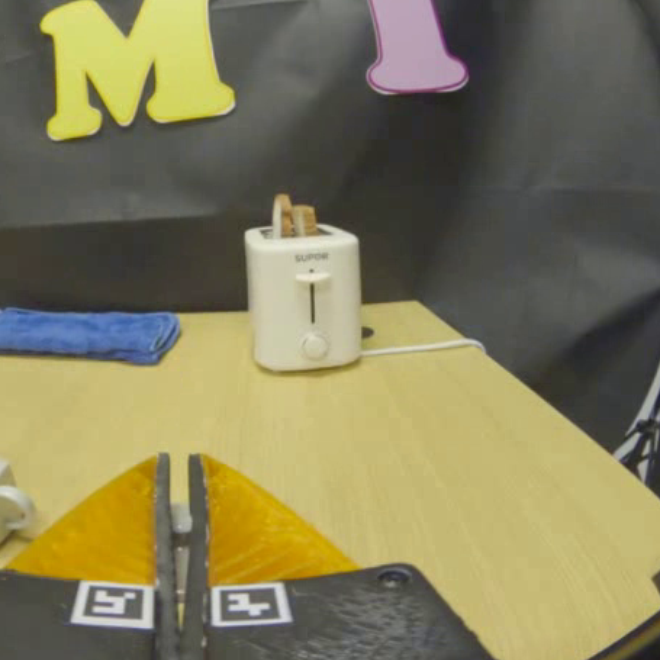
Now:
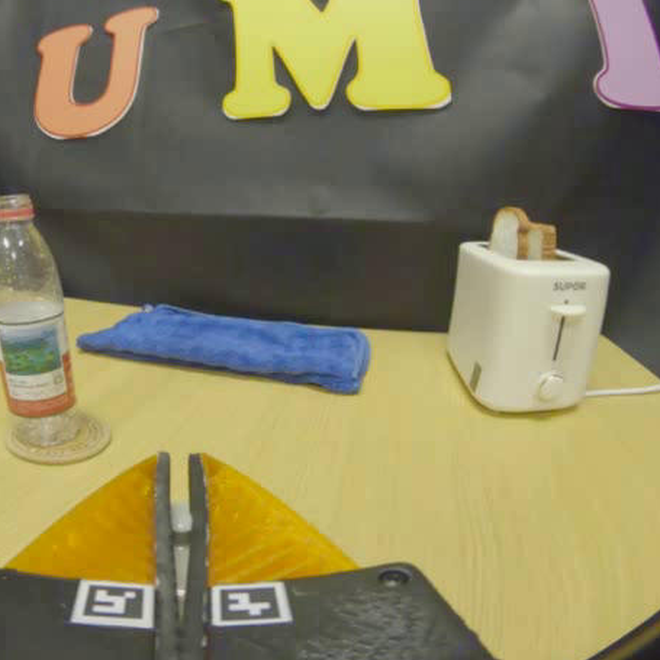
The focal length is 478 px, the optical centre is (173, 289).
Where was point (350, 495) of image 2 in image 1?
[120, 435]
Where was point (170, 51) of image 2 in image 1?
[6, 81]
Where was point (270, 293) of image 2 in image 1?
[99, 290]
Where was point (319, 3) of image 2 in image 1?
[125, 30]
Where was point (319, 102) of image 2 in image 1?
[125, 119]
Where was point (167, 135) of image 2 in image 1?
[3, 159]
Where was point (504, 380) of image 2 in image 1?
[269, 343]
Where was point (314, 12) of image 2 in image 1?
[120, 38]
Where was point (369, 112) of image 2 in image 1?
[166, 124]
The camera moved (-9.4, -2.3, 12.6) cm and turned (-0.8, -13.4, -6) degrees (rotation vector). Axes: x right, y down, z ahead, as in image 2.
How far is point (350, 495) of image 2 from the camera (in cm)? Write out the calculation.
Match in image 1: (120, 435)
Lens distortion: too large to triangulate
Depth by eye ~ 30.1 cm
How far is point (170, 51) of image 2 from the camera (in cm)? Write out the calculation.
Match in image 1: (6, 81)
Lens distortion: too large to triangulate
Depth by eye ~ 84.3 cm
